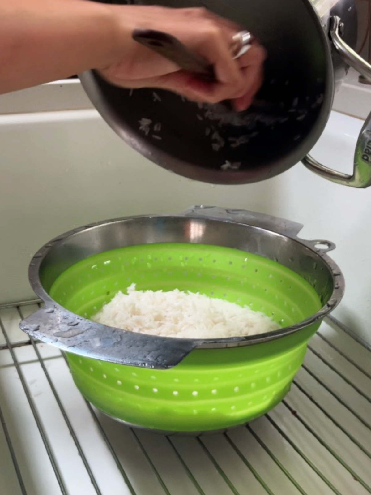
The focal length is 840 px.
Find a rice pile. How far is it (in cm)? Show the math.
Location: (181, 315)
Endpoints: (93, 316), (279, 326)
Span in pixels = √((279 − 93)² + (326 − 316)²) = 186 px
Physical span ≈ 16.2 cm
Distance = focal length × physical span / span in pixels = 840 × 16.2 / 186 = 73.2 cm
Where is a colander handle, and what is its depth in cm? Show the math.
Location: (104, 339)
Endpoints: (21, 321), (184, 357)
Span in pixels = √((184 − 21)² + (357 − 321)²) = 167 px
Physical span ≈ 10.9 cm
Distance = focal length × physical span / span in pixels = 840 × 10.9 / 167 = 54.8 cm
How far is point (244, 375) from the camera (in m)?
0.584
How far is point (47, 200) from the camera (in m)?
0.816
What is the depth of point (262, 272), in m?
0.762
